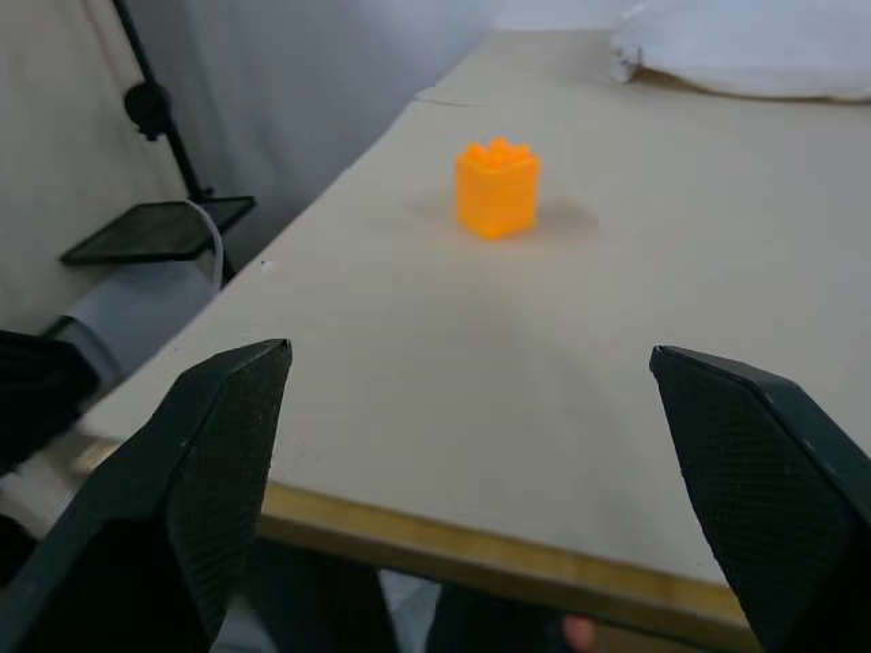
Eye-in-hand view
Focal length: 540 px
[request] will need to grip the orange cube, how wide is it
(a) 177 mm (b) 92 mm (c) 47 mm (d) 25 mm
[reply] c
